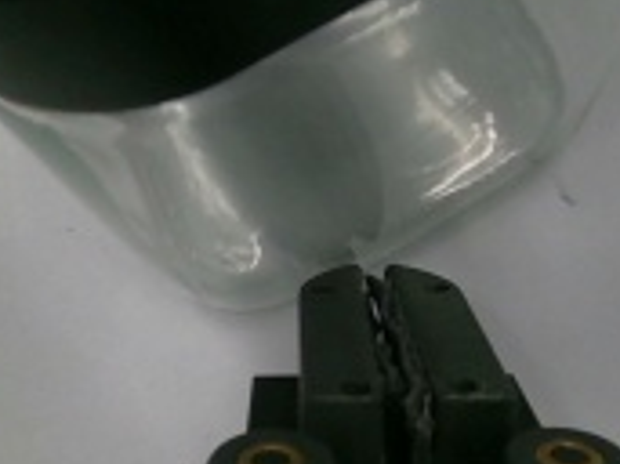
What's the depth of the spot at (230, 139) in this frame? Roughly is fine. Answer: 0.11 meters.
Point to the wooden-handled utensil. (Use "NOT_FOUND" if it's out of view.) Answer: NOT_FOUND
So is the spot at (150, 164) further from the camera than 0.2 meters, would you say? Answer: No.
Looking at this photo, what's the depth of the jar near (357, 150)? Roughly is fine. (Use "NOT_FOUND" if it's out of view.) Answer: 0.11 meters.
